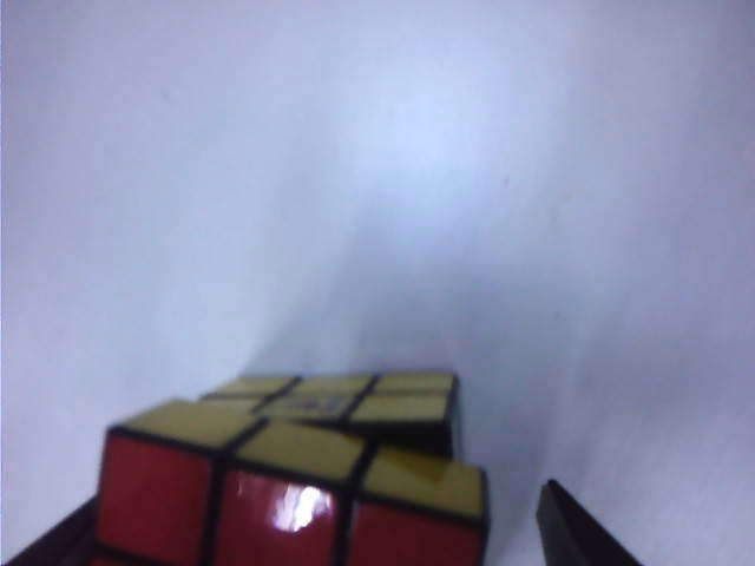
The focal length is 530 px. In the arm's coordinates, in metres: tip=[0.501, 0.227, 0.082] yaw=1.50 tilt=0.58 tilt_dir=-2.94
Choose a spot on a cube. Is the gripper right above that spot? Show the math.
Cube: pixel (420, 513)
Spot straight below the gripper: (334, 489)
Gap right in the picture ≈ 0.017 m
Gap up in the picture ≈ 0.005 m, after correcting for the viewing angle (in raw pixels, the point is below the landing spot)
Picture right, in the arm's axes = (cos(yaw), sin(yaw)) = (cos(1.50), sin(1.50)) = (0.071, 0.997)
Picture up, in the arm's axes = (-sin(yaw), cos(yaw)) = (-0.997, 0.071)
Move = gap right · picture right + gap up · picture up = 0.017 · (0.071, 0.997) + 0.005 · (-0.997, 0.071) = (-0.004, 0.017) m
Goal = tip + move = (0.501, 0.227) + (-0.004, 0.017) = (0.497, 0.244) m
Distance to move = √((-0.004)² + 0.017²) = 0.017 m
Lined up (within 0.02 m)? 0.017 < 0.02, so yes
